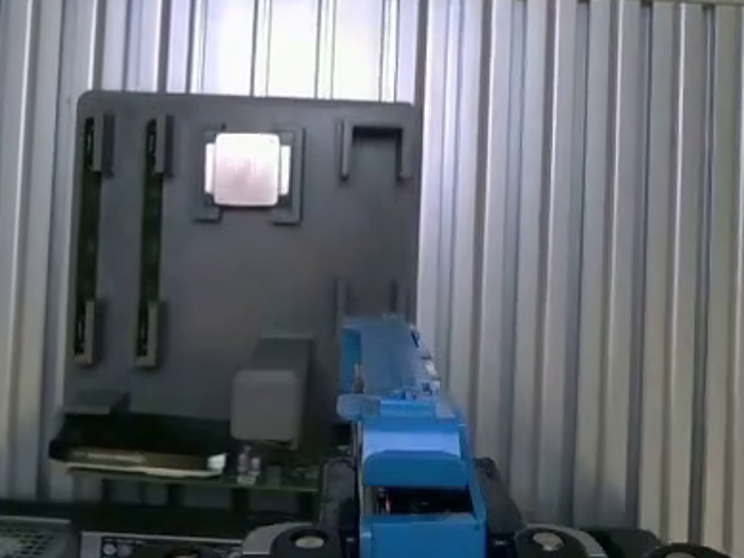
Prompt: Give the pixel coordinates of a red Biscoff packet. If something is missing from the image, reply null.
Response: null

